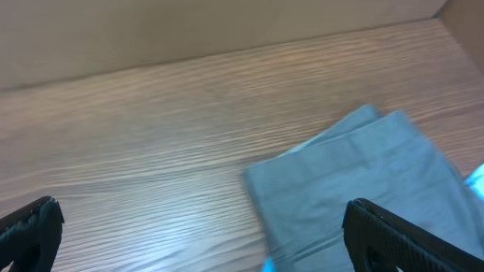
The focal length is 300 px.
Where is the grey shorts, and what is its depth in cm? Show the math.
Position in the image: (371, 160)
Opposite edges: (248, 192), (464, 184)
Size in pixels = sqrt((464 - 248)**2 + (192 - 184)**2) = 216 px
Physical size ~ 24.0 cm
Depth = focal length * physical size / size in pixels = 300 * 24.0 / 216 = 33.3 cm
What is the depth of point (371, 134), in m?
0.370
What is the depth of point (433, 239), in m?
0.066
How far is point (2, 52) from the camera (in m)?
0.355
